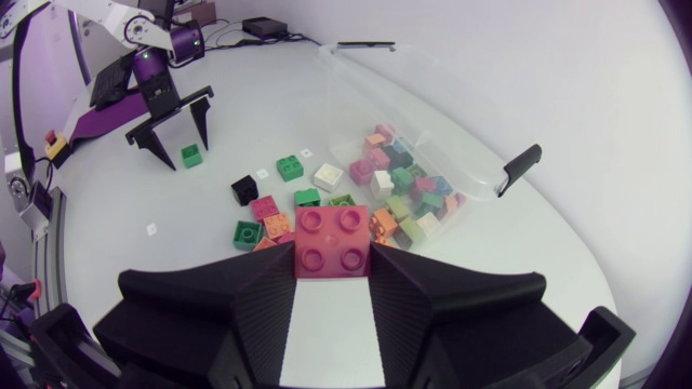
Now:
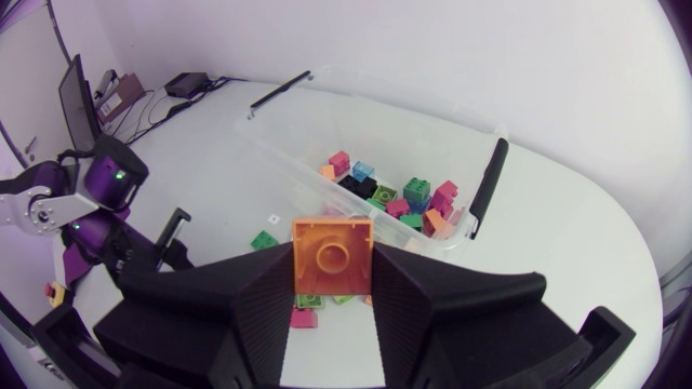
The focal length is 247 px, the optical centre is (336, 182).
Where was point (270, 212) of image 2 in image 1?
[305, 147]
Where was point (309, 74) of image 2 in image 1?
[393, 45]
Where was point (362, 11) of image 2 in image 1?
[451, 23]
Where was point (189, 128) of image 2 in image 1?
[254, 60]
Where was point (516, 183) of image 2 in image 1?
[529, 220]
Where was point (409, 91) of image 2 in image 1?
[471, 88]
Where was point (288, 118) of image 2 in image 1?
[362, 70]
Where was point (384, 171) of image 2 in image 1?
[421, 155]
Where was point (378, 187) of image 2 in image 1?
[413, 164]
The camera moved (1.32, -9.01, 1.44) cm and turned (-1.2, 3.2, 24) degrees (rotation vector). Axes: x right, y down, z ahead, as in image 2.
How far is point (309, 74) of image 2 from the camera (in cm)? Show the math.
Match in image 1: (393, 45)
Lens distortion: too large to triangulate
Depth ~ 33.2 cm
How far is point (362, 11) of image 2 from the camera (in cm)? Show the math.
Match in image 1: (451, 23)
Lens distortion: too large to triangulate
Depth ~ 42.5 cm
